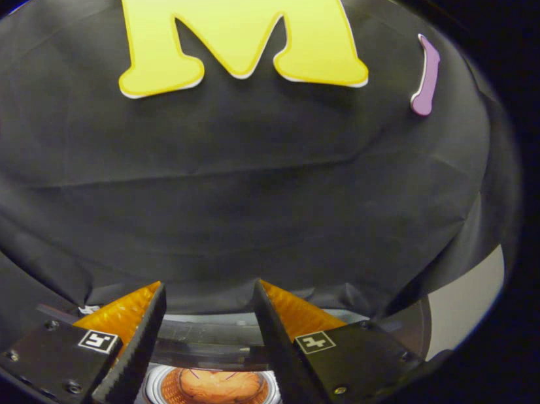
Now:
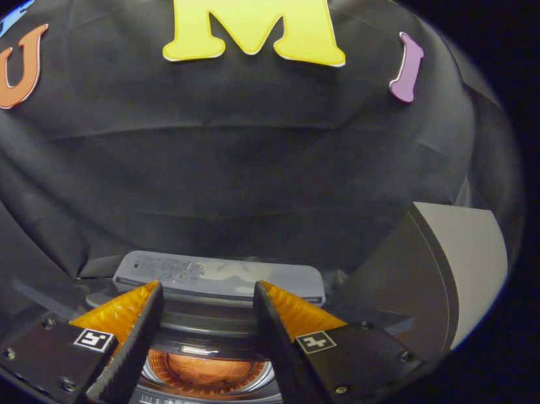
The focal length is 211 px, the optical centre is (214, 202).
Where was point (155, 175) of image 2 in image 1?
[144, 223]
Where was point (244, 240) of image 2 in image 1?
[248, 270]
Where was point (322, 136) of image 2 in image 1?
[333, 171]
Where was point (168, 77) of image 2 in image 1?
[134, 117]
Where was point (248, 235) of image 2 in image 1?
[252, 267]
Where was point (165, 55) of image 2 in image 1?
[123, 90]
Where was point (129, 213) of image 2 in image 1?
[125, 253]
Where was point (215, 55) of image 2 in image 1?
[192, 84]
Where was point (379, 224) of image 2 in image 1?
[387, 241]
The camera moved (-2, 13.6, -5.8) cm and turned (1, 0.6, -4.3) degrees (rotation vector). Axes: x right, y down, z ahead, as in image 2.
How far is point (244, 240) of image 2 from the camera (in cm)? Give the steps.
In image 1: (248, 270)
Lens distortion: too large to triangulate
Depth by eye ≈ 74.7 cm
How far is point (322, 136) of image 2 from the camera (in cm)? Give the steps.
In image 1: (333, 171)
Lens distortion: too large to triangulate
Depth by eye ≈ 43.8 cm
